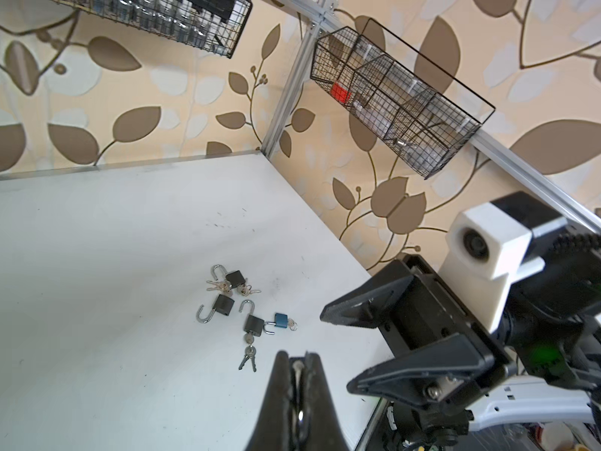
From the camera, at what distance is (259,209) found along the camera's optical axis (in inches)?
27.33

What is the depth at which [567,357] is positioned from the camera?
0.216 meters

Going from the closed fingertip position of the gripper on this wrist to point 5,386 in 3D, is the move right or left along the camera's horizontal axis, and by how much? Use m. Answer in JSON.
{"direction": "left", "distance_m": 0.346}

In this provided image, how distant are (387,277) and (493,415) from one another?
34.6 cm

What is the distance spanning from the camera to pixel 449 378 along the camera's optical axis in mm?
164

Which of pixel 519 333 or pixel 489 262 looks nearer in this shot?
pixel 489 262

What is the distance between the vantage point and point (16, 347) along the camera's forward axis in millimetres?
319

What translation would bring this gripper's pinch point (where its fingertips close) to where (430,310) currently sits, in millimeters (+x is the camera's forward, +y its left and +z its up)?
(95, -99, -9)

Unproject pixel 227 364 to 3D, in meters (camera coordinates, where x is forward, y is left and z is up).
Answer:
(0.417, 0.122, -0.215)

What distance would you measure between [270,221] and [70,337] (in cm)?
43.8

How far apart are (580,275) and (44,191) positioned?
2.393 feet

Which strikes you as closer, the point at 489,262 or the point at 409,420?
the point at 489,262

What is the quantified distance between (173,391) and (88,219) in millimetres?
331

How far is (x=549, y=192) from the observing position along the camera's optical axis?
1.606 feet

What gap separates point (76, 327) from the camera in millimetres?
358

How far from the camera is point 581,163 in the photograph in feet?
1.536

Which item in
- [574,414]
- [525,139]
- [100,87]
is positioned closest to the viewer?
[574,414]

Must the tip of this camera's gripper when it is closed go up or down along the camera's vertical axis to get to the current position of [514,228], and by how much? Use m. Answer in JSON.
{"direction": "up", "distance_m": 0.049}

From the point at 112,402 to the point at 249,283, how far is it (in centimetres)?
26.6

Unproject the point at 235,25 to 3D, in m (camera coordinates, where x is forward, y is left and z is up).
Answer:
(0.389, 0.101, 0.290)

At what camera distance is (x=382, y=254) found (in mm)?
772

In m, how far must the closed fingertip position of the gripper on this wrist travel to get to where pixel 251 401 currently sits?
0.378

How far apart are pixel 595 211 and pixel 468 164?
0.738 ft

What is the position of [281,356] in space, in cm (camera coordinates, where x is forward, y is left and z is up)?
(8.9, 0.7, -4.3)

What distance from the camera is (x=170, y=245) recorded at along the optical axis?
506 millimetres

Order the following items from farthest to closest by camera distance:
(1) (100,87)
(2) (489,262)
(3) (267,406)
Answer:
(1) (100,87) → (2) (489,262) → (3) (267,406)
